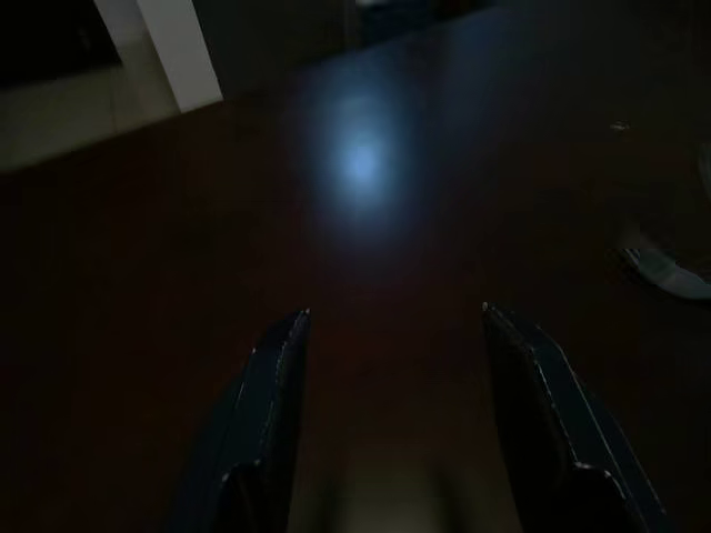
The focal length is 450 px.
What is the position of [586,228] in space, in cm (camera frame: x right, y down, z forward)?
(13.7, -2.3, 27.3)

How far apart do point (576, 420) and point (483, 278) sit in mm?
186

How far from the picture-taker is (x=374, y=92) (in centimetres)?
39.7

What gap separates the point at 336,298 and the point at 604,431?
187 mm

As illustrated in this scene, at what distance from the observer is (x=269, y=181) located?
1.064 ft

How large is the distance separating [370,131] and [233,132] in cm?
11.1

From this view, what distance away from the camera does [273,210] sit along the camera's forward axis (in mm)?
304

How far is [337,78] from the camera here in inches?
16.44

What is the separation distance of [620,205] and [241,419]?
285 mm

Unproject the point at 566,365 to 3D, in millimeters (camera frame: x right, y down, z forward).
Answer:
(37, 18, 81)

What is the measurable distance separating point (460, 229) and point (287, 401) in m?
0.219

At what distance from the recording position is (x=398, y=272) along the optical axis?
0.260 metres

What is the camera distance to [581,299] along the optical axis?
239 mm

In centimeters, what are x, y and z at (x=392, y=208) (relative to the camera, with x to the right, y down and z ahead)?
(2.2, -3.8, 29.8)

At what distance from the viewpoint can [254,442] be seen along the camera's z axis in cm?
6.8

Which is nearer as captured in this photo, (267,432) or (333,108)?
(267,432)

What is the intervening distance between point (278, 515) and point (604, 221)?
0.267 meters

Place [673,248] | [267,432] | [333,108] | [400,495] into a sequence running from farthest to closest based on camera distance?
[333,108] → [673,248] → [400,495] → [267,432]

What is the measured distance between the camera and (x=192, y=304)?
0.256 metres

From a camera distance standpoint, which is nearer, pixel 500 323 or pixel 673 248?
pixel 500 323

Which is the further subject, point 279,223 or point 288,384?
point 279,223

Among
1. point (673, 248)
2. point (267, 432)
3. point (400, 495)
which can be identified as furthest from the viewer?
point (673, 248)

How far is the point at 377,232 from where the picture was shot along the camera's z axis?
28.3 cm
